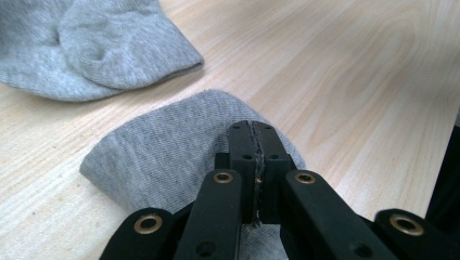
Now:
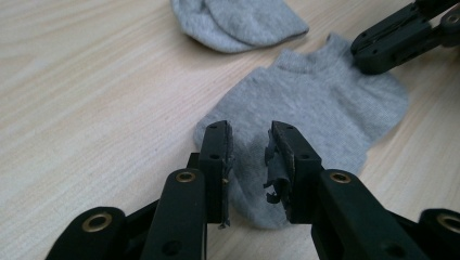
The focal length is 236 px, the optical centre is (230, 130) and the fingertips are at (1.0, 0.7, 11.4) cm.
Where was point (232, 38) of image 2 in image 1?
[88, 81]
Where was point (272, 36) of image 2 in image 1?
[145, 75]
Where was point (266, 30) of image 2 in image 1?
[138, 67]
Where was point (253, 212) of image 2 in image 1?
out of view
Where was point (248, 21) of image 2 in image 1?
[118, 54]
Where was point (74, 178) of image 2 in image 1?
out of view
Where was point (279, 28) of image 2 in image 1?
[154, 64]
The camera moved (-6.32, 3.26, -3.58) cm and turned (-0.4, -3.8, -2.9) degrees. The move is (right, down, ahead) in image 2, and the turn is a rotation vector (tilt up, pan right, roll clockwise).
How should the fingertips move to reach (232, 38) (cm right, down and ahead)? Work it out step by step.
Same point in image 1: (88, 81)
Lens distortion: small
With the camera's turn undone = (88, 81) rotated by (0.4, 3.8, 2.9) degrees = (111, 75)
Disparity in x = 111 - 232 = -121 px
Pixels from centre = 111 - 230 = -119 px
Depth = (focal length × move right - pixels from centre × move ahead) / disparity = (236 × (-6.32) - (-119) × (-3.58)) / (-121) = (-1491.52 - 426.02) / (-121) = -1917.54 / (-121) = 15.8 cm
Right of the camera = (x - centre x) × depth / focal length = (232 - 230) × 15.8 / 236 = 0.1 cm
Down from the camera = (y - centre y) × depth / focal length = (38 - 130) × 15.8 / 236 = -6.2 cm
From the fingertips = (right, down, depth) - fingertips = (0.1, -6.2, 15.8) - (1.0, 0.7, 11.4) = (-0.9, -6.9, 4.4) cm
If I closed now, would that point be between the fingertips? no
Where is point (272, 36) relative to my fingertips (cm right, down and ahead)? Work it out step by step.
Same point in image 1: (145, 75)
Lens distortion: small
With the camera's turn undone = (145, 75) rotated by (0.4, 3.8, 2.9) degrees = (165, 71)
Disparity in x = 165 - 272 = -107 px
Pixels from centre = 165 - 230 = -65 px
Depth = (focal length × move right - pixels from centre × move ahead) / disparity = (236 × (-6.32) - (-65) × (-3.58)) / (-107) = (-1491.52 - 232.7) / (-107) = -1724.22 / (-107) = 16.1 cm
Right of the camera = (x - centre x) × depth / focal length = (272 - 230) × 16.1 / 236 = 2.9 cm
Down from the camera = (y - centre y) × depth / focal length = (36 - 130) × 16.1 / 236 = -6.4 cm
From the fingertips = (right, down, depth) - fingertips = (2.9, -6.4, 16.1) - (1.0, 0.7, 11.4) = (1.9, -7.1, 4.7) cm
If I closed now, would that point be between the fingertips? no
